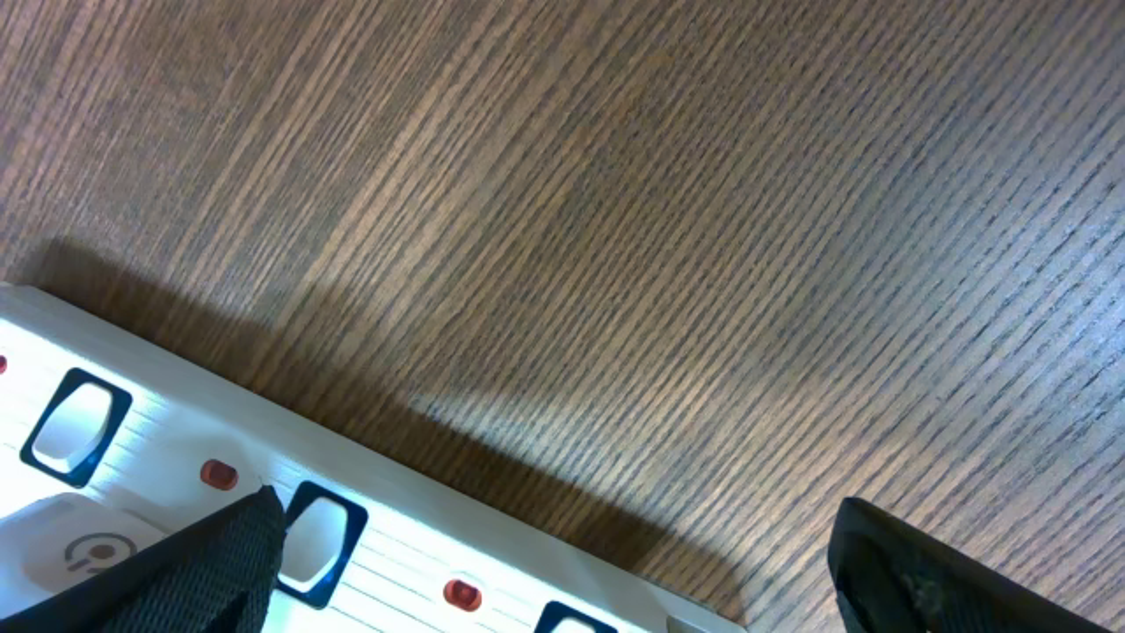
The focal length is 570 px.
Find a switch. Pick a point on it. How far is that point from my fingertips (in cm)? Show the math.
Where the fingertips would meet: pixel (555, 524), depth ~ 9.5 cm
Switch: pixel (313, 538), depth ~ 11.2 cm
Ahead = object depth - fingertip depth = 11.2 - 9.5 = 1.7 cm
Right of the fingertips ~ -4.8 cm
Down from the fingertips ~ 0.9 cm
Straight-line distance = sqrt(ahead**2 + right**2 + down**2) = sqrt(1.7**2 + (-4.8)**2 + 0.9**2) = 5.2 cm
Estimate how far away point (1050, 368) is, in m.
0.113
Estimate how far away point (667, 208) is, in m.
0.118
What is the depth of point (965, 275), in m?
0.112
